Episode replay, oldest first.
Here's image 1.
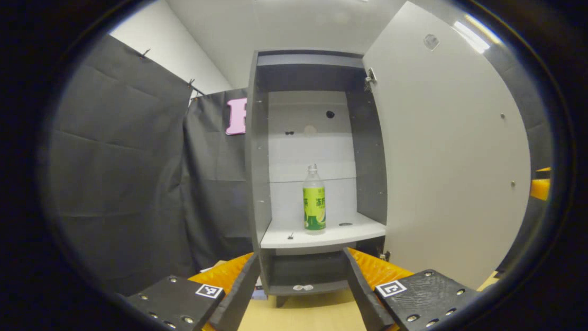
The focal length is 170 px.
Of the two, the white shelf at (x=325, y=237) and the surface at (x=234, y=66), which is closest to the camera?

The white shelf at (x=325, y=237).

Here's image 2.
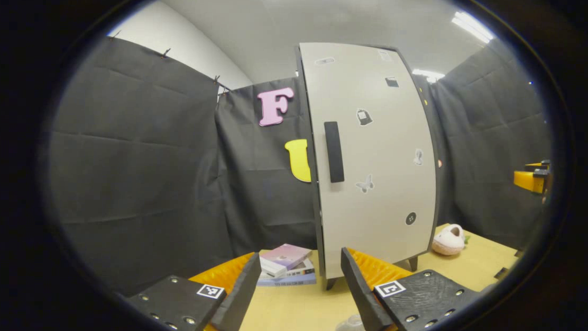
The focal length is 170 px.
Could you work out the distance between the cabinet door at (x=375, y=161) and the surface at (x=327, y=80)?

About 29.4 cm.

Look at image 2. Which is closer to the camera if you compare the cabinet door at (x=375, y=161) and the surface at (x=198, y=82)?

That would be the cabinet door at (x=375, y=161).

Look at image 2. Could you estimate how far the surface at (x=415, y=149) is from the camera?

The depth is 38.6 cm.

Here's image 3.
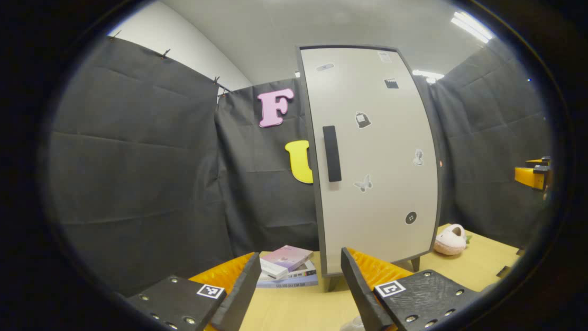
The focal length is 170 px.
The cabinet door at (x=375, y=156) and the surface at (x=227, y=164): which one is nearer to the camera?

The cabinet door at (x=375, y=156) is nearer.

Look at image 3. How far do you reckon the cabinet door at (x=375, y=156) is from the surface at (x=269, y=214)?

Roughly 78.4 cm in a straight line.

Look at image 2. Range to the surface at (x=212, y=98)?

Around 117.4 cm.

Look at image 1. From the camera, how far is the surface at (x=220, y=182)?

It's 97.5 cm away.

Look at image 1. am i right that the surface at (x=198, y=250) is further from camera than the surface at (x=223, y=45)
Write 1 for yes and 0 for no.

0

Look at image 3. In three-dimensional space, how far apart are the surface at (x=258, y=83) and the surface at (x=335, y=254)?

Roughly 367.0 cm.

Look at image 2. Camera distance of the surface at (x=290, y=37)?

That's 180.5 cm.

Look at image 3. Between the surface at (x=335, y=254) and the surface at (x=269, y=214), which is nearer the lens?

The surface at (x=335, y=254) is the nearer one.

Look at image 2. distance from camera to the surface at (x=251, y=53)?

215.3 cm, roughly.

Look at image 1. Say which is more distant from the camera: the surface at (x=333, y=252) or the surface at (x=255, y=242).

The surface at (x=333, y=252), it's more distant.

